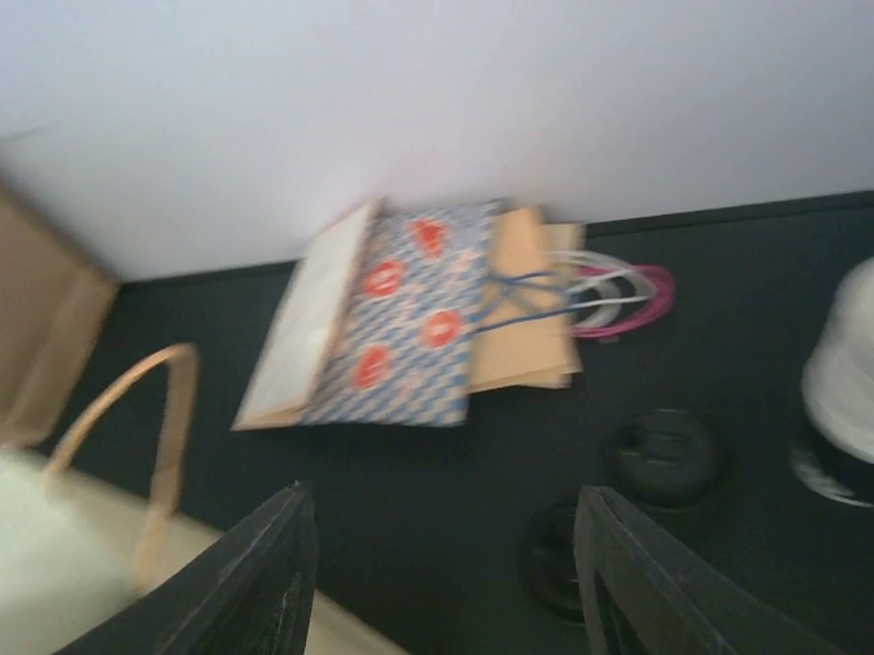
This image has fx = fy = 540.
Q1. The cream bag at (64, 580) - right of the hand or not? Yes or no?
A1. no

Q2. What's the approach distance from the fingertips to the cream bag at (64, 580)? [metres] Number only.
A2. 0.153

